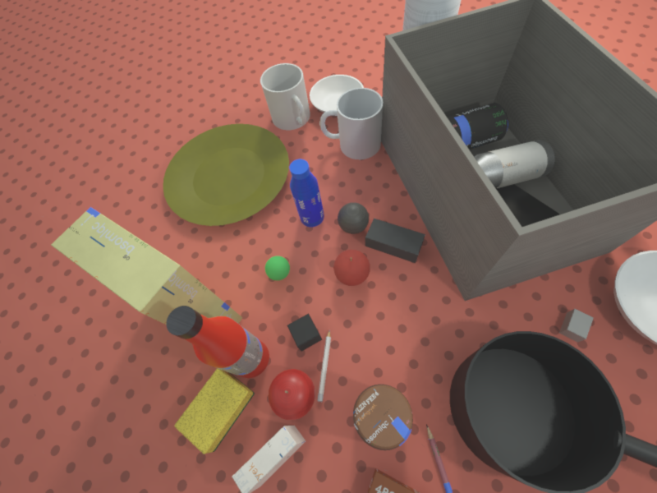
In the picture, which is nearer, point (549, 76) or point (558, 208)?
point (549, 76)

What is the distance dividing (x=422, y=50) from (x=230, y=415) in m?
0.640

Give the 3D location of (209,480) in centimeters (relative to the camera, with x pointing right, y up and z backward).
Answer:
(-16.5, -32.4, -47.0)

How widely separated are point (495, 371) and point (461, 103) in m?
0.518

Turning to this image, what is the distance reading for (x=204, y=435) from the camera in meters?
0.464

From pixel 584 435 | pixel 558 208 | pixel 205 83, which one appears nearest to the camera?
pixel 584 435

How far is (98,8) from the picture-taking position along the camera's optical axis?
3.596 ft

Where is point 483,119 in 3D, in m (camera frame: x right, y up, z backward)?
(0.286, 0.234, -0.625)

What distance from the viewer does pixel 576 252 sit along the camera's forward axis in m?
0.492

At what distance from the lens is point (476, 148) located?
0.684m

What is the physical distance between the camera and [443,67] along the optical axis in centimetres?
60.5

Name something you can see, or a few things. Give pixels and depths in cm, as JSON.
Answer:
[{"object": "bottle", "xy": [516, 163], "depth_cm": 57.3}, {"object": "mug", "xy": [357, 131], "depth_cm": 63.7}]

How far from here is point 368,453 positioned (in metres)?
0.466

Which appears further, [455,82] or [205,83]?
[205,83]

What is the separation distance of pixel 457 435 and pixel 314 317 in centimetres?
26.3

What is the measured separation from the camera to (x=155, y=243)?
2.159 feet

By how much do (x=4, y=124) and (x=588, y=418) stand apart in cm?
135.5

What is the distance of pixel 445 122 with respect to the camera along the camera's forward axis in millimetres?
435
